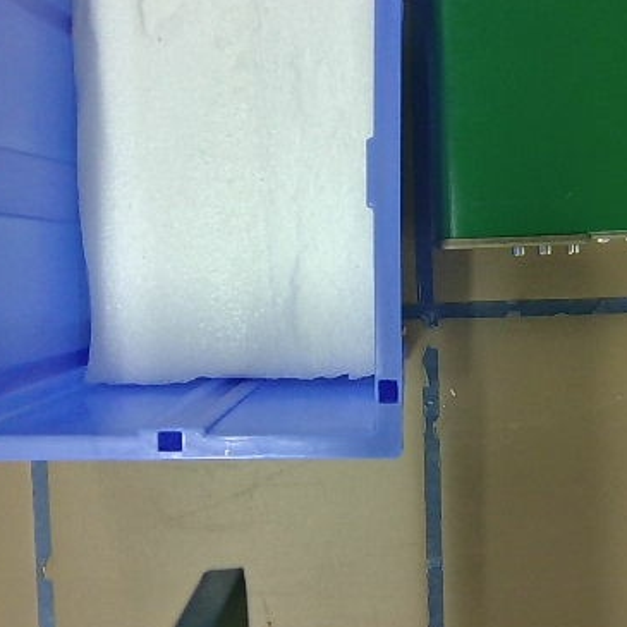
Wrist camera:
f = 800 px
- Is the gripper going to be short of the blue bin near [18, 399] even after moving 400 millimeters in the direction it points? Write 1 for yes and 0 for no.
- 0
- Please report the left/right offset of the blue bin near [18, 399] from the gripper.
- Left: 0.211 meters
